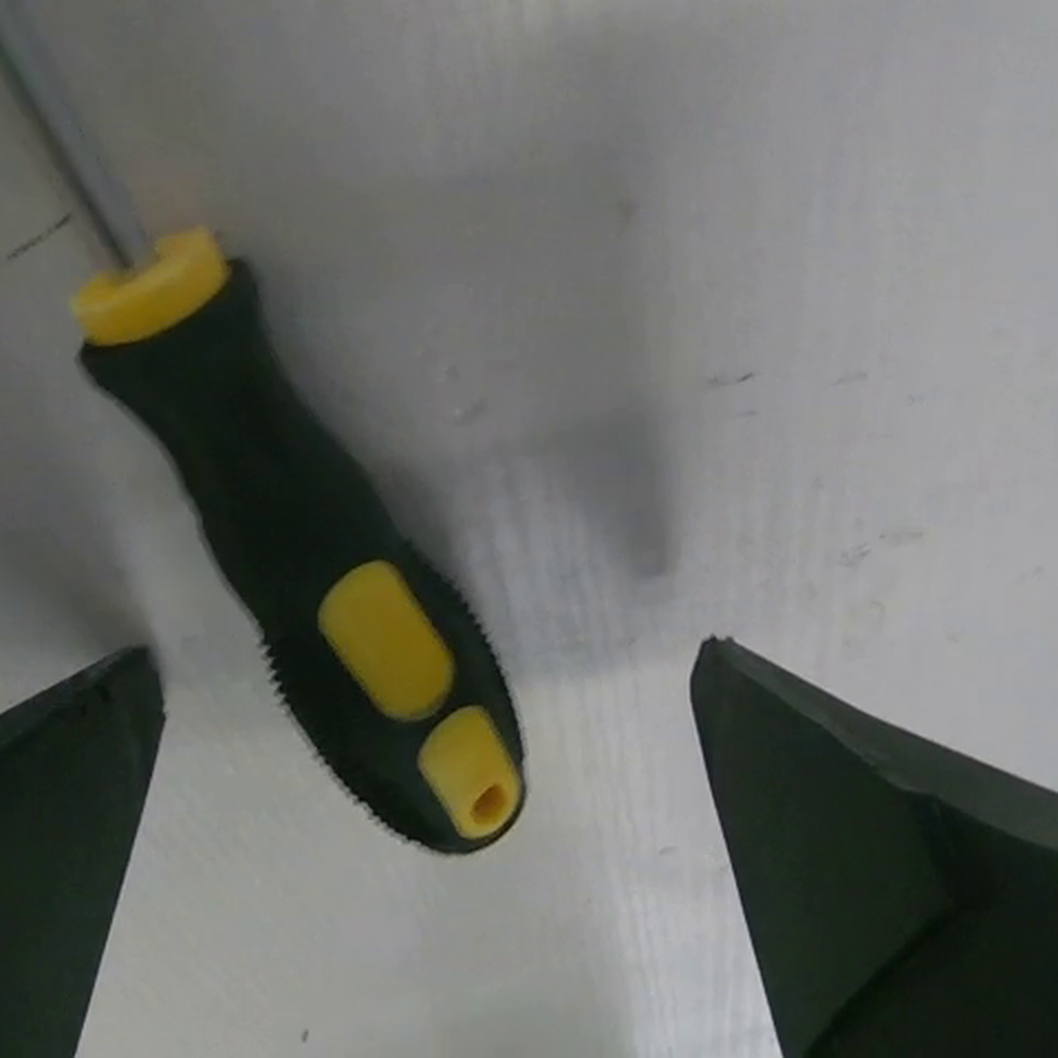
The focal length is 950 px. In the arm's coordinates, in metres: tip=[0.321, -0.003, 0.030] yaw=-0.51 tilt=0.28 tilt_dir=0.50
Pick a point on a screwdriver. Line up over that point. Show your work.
Screwdriver: at (375, 649)
Where the gripper would land: (425, 651)
Error right in the picture ~ -0.009 m
Error up in the picture ~ 0.016 m
Picture right, in the arm's axes = (cos(yaw), sin(yaw)) = (cos(-0.51), sin(-0.51)) = (0.873, -0.488)
Picture up, in the arm's axes = (-sin(yaw), cos(yaw)) = (0.488, 0.873)
Move = error right * picture right + error up * picture up = -0.009 * (0.873, -0.488) + 0.016 * (0.488, 0.873) = (0.000, 0.018) m
Target = tip + move = (0.321, -0.003) + (0.000, 0.018) = (0.321, 0.015) m
Distance to move = sqrt(0.000**2 + 0.018**2) = 0.018 m
Lined up before the move (within 0.02 m)? 0.018 < 0.02, so yes
